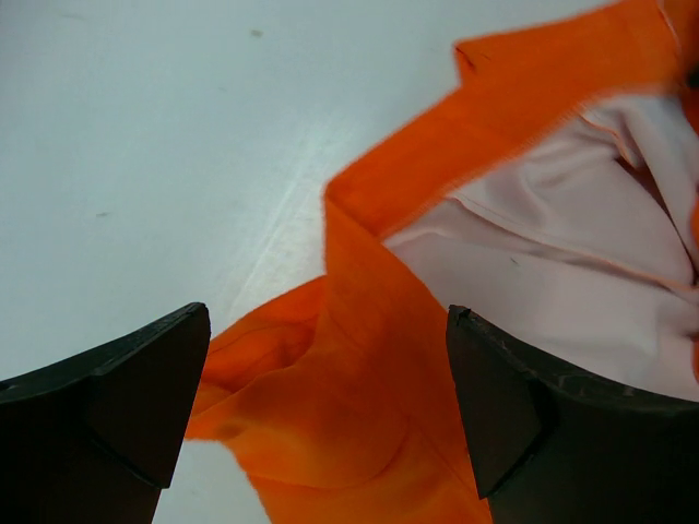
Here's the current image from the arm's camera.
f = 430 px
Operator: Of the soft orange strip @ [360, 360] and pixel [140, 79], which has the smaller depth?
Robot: The soft orange strip @ [360, 360]
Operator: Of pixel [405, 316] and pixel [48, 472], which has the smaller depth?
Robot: Pixel [48, 472]
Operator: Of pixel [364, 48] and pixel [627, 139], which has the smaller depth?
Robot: Pixel [627, 139]
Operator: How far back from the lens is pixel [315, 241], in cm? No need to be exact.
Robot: 37 centimeters
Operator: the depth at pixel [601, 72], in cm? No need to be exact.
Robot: 29 centimeters
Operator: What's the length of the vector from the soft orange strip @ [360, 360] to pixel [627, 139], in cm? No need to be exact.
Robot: 24 centimeters
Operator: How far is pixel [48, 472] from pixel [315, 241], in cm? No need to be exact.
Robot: 30 centimeters
